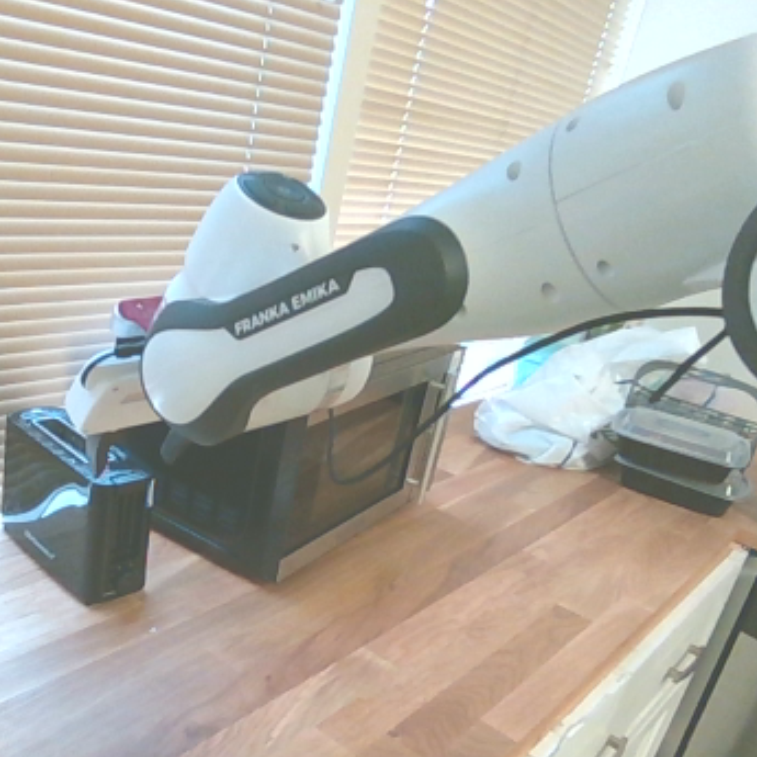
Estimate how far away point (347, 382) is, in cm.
64.0
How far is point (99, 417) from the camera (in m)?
0.738
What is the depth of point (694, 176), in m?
0.378
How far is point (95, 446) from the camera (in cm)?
81.8
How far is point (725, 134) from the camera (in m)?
0.367
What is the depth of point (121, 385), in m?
0.711
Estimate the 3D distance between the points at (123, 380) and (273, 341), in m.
0.220
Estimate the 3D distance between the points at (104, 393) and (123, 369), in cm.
2.5
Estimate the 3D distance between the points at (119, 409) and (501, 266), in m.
0.383
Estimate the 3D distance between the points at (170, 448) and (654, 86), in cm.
58.3
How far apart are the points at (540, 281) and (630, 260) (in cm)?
4.5
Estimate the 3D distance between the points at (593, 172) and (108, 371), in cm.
41.0
